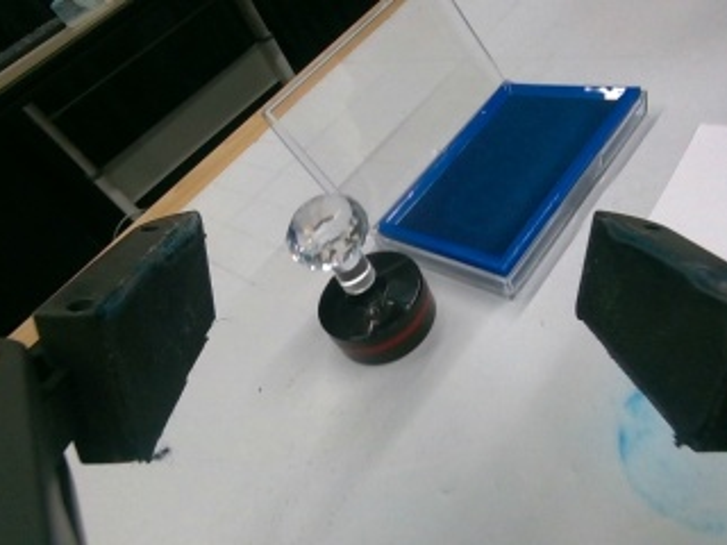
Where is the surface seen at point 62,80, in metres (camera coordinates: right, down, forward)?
(-0.881, -0.562, 1.436)

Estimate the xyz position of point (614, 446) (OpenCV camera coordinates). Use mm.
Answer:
(84, 58, 163)

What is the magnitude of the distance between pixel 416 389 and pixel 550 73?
0.771ft

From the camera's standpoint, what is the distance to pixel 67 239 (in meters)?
1.59

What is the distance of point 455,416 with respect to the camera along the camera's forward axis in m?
0.19

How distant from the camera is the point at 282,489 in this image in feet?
0.67

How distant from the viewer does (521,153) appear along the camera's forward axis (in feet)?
0.85

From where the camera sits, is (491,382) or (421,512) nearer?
(421,512)

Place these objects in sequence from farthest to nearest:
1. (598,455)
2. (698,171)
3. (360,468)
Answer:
(698,171), (360,468), (598,455)

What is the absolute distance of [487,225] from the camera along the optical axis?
0.23 metres

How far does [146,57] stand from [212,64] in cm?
22.6

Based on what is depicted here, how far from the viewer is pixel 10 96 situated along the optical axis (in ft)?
3.46

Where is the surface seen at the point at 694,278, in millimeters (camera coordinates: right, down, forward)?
(51, 1, 74)

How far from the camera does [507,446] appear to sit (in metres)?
0.18

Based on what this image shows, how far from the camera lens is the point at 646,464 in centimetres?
15.6

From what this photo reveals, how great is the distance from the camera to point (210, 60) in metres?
1.71

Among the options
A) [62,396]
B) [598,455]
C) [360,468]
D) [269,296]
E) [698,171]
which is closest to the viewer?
[62,396]

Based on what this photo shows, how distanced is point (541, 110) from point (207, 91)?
1.70m

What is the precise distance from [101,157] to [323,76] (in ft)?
5.15

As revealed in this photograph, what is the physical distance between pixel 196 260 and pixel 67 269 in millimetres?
1803

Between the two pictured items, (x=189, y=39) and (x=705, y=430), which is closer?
(x=705, y=430)

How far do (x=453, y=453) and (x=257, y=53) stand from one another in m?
1.88

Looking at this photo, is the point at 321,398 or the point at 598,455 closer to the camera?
the point at 598,455
